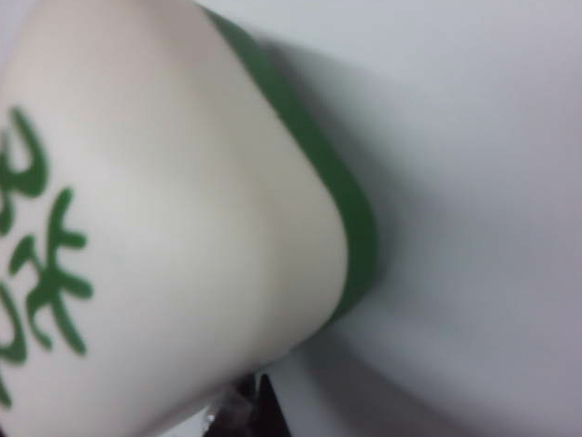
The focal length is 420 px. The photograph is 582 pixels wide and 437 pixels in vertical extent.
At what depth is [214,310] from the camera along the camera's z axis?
0.071 m

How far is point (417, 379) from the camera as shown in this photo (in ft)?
0.365

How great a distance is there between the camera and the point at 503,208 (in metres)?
0.097

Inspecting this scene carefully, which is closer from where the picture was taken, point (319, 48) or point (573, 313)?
point (573, 313)

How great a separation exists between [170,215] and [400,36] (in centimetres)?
7.3

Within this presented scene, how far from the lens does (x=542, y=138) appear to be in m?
0.091

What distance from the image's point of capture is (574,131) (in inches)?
3.46

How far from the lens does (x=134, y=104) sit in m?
0.073

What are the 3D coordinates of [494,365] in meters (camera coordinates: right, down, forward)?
(0.048, 0.035, 0.101)

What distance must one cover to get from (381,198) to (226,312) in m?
0.057

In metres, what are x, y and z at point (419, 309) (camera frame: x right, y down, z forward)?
(0.033, 0.023, 0.109)

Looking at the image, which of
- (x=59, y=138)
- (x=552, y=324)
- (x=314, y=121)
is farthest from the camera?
(x=314, y=121)

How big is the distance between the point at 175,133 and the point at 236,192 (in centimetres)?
1.4

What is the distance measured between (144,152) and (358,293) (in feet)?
0.213

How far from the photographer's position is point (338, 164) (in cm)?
11.1

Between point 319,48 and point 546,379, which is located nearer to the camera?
point 546,379

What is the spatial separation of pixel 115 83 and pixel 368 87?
0.207 ft

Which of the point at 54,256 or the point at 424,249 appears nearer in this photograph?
the point at 54,256

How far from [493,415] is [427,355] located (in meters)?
0.020

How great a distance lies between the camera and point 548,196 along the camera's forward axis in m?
0.092

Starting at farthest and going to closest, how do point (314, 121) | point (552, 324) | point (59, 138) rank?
point (314, 121)
point (552, 324)
point (59, 138)

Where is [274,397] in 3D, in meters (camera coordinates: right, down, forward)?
(-0.003, 0.036, 0.087)

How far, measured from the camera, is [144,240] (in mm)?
69
